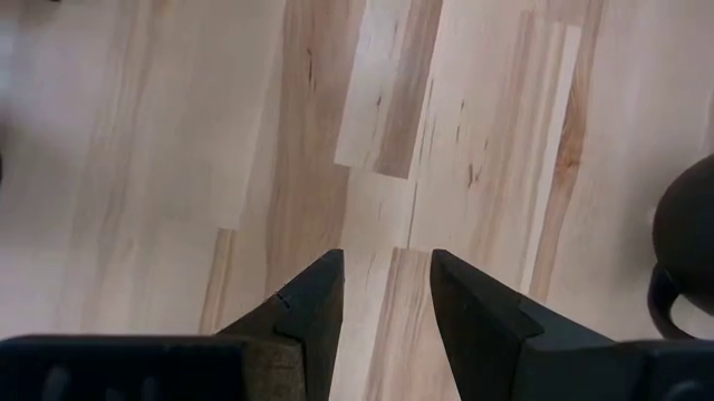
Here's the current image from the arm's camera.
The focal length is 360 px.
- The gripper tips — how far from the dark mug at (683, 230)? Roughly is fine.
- ~18 cm
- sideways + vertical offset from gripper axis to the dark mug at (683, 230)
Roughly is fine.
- 16 cm to the right, 2 cm down
